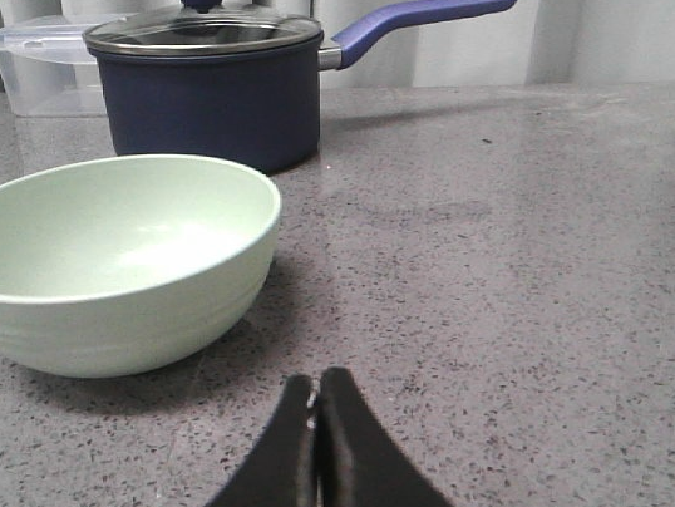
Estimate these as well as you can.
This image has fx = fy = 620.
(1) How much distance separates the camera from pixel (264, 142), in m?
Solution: About 0.421 meters
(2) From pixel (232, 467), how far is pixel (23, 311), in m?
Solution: About 0.082 meters
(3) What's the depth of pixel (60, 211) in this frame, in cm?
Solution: About 29.3 centimeters
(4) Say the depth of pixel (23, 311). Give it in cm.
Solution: About 19.0 centimeters
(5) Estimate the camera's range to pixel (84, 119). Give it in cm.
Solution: About 57.0 centimeters
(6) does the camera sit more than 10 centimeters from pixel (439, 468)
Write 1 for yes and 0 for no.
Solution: 1
